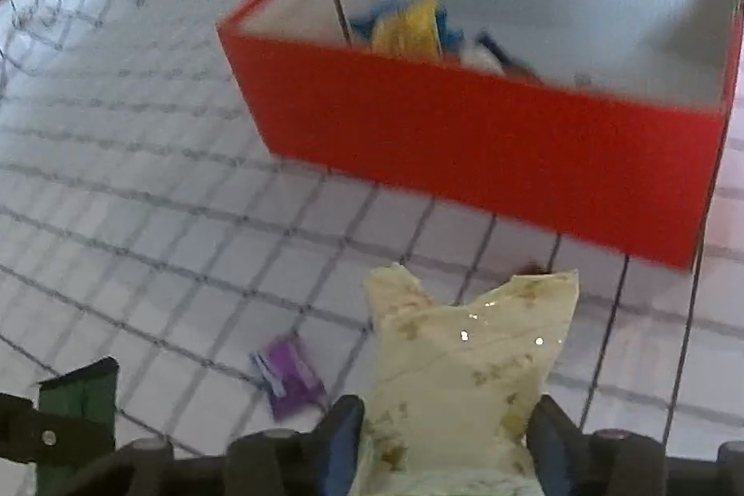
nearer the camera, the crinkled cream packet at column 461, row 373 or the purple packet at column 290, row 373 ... the crinkled cream packet
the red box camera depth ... 28 cm
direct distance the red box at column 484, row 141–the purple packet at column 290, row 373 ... 15 cm
